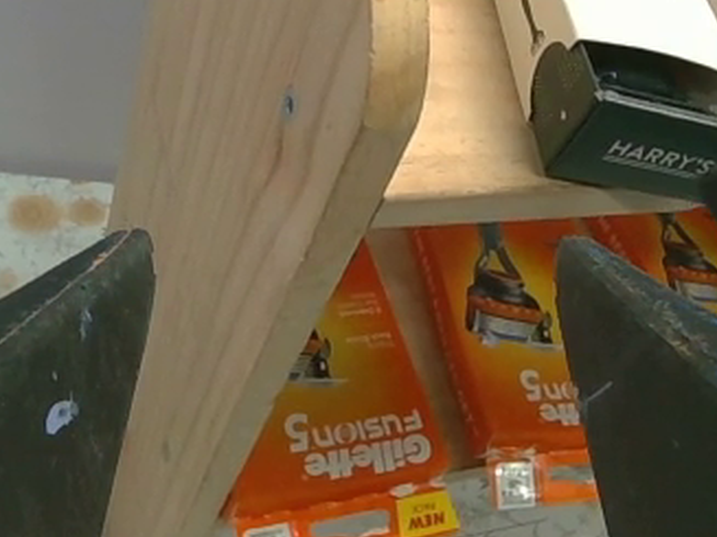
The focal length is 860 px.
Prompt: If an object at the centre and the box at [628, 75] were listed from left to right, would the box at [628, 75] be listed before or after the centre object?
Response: After.

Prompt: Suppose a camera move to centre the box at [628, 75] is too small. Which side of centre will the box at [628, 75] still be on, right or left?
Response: Right.

